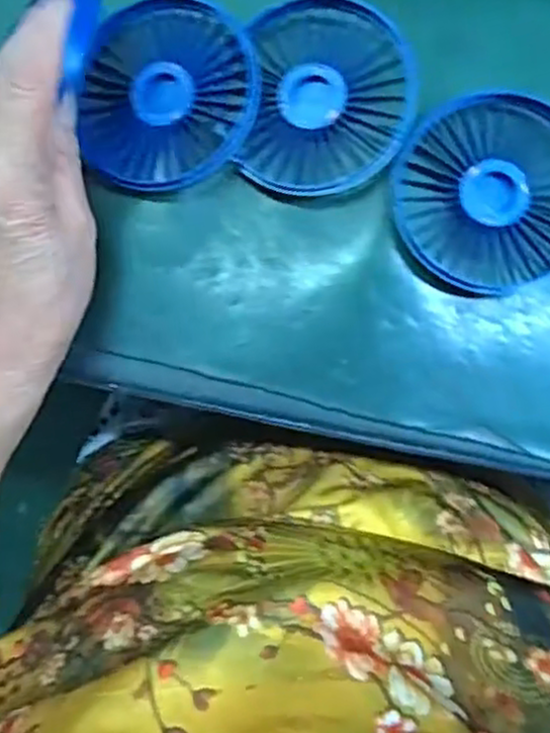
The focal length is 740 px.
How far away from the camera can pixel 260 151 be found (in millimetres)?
329

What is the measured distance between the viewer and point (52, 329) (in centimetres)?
28.1

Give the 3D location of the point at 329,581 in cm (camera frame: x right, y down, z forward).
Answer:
(1.8, 7.2, 25.9)

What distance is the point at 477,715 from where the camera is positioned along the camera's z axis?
239 mm

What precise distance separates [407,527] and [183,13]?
256 millimetres

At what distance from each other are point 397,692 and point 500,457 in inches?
5.48

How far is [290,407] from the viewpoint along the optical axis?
339 millimetres

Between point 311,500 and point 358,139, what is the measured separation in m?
0.167

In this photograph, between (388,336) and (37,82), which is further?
(388,336)

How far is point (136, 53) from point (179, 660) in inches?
10.03

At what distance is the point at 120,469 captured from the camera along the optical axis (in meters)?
0.480

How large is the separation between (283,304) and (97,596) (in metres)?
0.146

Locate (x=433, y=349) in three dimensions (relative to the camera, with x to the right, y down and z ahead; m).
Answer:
(0.070, -0.008, 0.340)

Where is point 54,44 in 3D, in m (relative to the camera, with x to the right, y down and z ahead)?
(-0.079, -0.115, 0.252)

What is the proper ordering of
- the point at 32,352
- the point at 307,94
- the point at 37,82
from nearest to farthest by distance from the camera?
the point at 37,82, the point at 32,352, the point at 307,94

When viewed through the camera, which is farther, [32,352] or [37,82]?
[32,352]

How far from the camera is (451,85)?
347 mm

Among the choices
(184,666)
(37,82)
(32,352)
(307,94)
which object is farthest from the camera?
(307,94)

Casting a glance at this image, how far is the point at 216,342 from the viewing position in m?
0.337

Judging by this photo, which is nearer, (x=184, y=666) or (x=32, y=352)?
(x=184, y=666)

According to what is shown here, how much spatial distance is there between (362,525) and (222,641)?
0.128 m

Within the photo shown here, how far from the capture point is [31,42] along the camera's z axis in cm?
25.1

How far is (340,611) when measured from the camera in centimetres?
25.4
